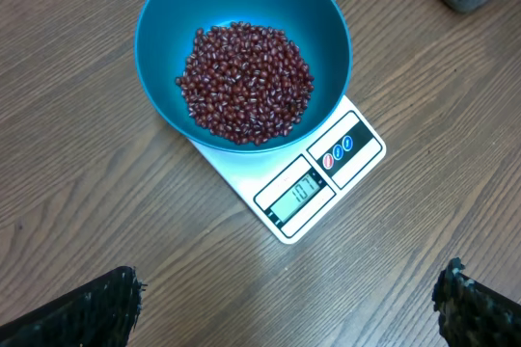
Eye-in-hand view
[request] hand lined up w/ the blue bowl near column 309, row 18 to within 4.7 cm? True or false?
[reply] False
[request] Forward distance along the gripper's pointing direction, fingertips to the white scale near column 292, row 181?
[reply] Roughly 20.8 cm.
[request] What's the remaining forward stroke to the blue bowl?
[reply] Looks like 25.1 cm.
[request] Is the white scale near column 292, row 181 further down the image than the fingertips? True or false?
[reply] False.
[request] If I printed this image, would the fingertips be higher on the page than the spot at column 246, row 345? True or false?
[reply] True.
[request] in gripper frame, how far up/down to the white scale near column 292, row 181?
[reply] It's 7.3 cm down.
